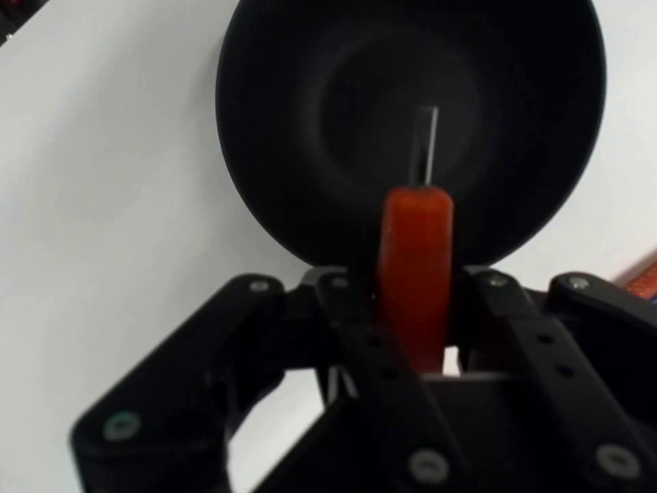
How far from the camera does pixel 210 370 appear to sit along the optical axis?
9.5cm

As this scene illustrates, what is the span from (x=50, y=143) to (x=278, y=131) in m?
0.16

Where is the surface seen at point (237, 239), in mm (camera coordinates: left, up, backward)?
(58, 5, -317)

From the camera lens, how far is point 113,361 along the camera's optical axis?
12.94 inches

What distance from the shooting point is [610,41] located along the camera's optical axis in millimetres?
286

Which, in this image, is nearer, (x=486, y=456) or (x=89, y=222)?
(x=486, y=456)

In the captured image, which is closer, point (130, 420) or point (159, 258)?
point (130, 420)

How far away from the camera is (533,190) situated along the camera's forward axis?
26.4 centimetres

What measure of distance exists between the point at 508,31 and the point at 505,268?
130 mm

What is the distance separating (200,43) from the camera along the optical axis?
12.62 inches

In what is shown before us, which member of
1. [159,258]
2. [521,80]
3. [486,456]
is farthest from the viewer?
[159,258]

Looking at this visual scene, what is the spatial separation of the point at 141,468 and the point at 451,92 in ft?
0.90

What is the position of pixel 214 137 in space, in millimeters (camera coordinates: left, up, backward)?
(73, 70, -319)

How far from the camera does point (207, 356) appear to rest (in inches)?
3.80

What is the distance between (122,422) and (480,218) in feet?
0.77

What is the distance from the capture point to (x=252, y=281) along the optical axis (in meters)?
0.13

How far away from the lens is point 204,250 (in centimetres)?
32.0

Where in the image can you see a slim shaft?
(431, 147)
